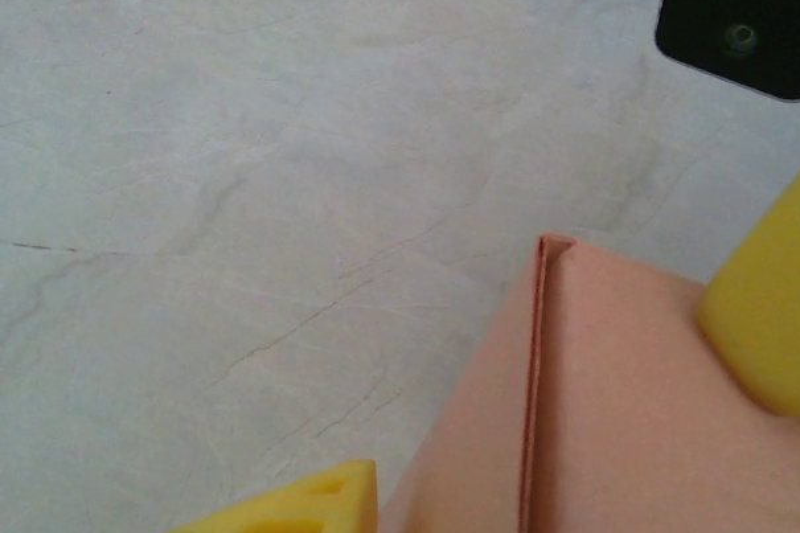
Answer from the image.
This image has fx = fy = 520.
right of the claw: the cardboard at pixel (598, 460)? yes
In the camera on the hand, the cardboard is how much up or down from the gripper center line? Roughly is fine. 0.02 m up
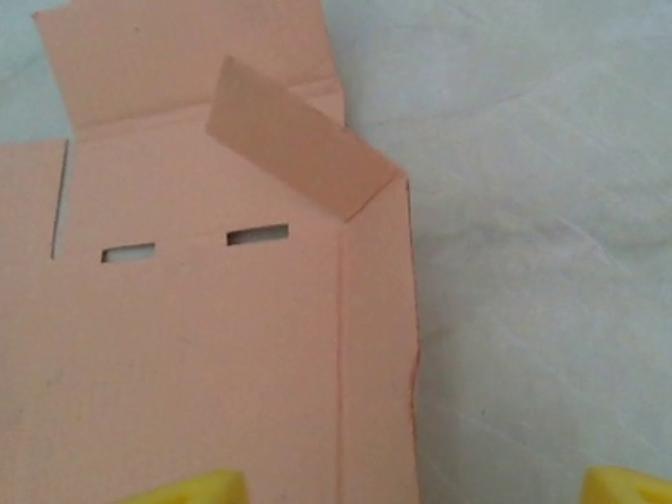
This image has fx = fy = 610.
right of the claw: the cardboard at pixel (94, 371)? no
